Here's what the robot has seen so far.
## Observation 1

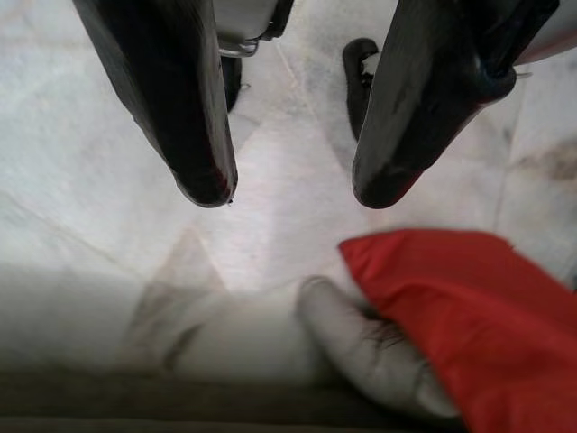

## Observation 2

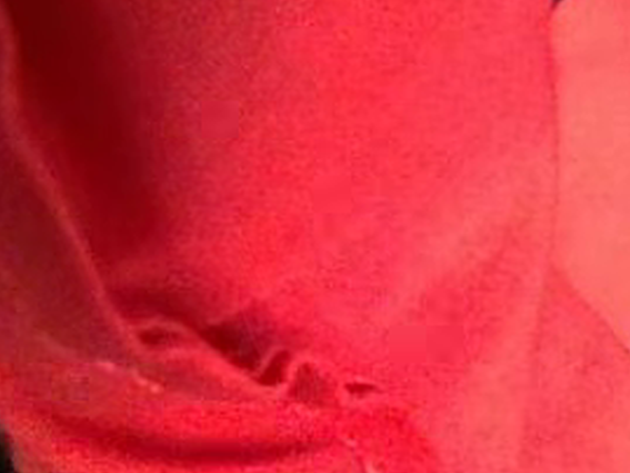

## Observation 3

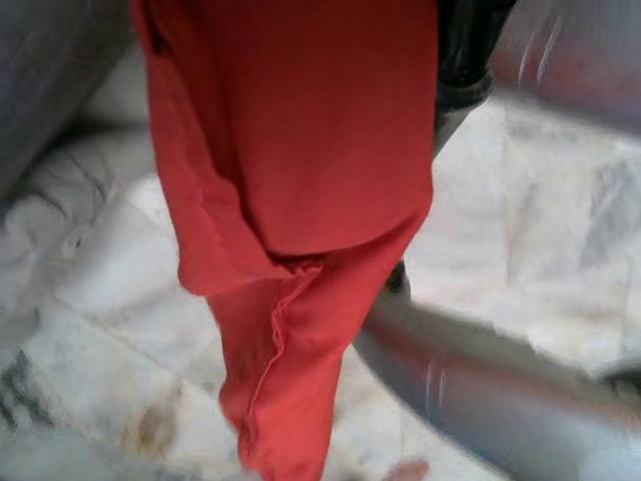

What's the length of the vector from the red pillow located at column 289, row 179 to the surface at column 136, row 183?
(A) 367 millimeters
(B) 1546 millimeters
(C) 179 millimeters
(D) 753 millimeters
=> D
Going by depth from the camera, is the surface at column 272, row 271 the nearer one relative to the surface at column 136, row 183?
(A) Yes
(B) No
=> A
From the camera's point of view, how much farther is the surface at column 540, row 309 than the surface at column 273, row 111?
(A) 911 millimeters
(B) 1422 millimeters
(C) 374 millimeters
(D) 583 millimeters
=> A
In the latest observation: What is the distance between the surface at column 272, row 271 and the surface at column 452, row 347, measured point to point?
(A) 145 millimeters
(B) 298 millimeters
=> B
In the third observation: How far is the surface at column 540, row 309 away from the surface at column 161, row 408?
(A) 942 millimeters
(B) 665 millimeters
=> A
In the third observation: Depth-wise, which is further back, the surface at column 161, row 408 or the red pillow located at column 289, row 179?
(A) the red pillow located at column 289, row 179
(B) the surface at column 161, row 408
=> B
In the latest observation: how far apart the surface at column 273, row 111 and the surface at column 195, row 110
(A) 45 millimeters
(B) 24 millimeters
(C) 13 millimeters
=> C
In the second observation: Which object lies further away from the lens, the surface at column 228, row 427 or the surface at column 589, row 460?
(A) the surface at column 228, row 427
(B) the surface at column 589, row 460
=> B
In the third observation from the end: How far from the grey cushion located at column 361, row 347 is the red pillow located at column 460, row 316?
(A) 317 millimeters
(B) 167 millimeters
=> B
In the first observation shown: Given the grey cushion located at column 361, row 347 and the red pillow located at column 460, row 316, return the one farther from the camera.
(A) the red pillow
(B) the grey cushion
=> B
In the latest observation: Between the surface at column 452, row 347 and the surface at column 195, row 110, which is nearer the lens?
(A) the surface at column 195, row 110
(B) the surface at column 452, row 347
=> A
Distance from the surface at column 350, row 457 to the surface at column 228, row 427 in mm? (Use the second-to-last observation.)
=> 9 millimeters.
